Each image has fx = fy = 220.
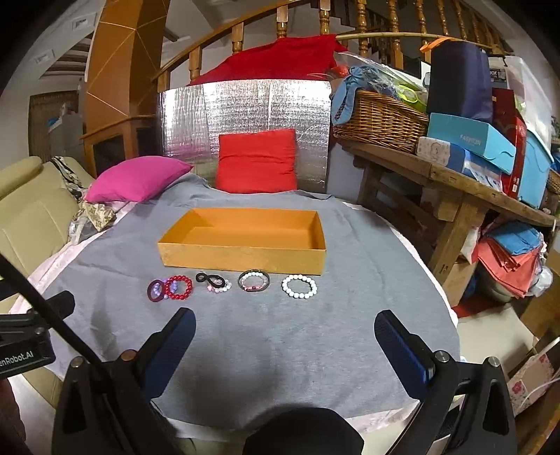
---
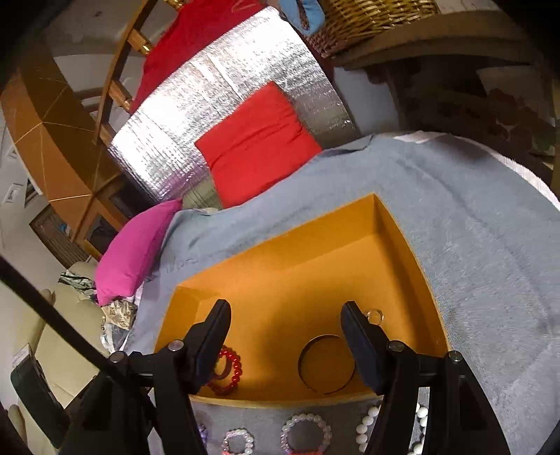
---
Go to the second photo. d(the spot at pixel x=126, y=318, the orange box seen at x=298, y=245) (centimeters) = 70.2
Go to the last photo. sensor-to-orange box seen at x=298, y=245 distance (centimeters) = 28.5
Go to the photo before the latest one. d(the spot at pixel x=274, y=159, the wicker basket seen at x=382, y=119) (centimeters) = 55.5
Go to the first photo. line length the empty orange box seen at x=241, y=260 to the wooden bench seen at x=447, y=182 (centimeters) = 52.9
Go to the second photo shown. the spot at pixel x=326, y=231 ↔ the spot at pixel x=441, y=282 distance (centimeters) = 15.2
